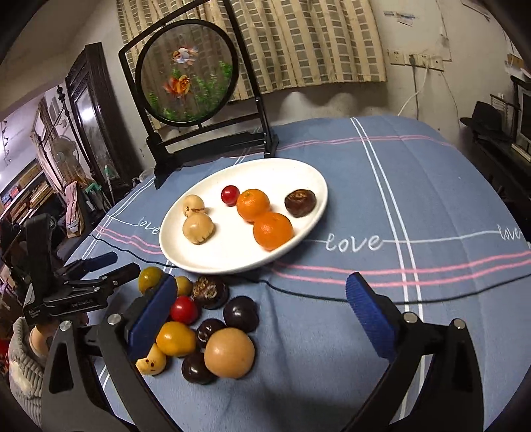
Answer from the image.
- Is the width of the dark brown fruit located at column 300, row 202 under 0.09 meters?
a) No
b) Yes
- b)
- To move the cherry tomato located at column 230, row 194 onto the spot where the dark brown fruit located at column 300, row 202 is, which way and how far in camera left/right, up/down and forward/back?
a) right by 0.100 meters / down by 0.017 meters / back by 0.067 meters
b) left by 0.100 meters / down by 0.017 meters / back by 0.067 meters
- a)
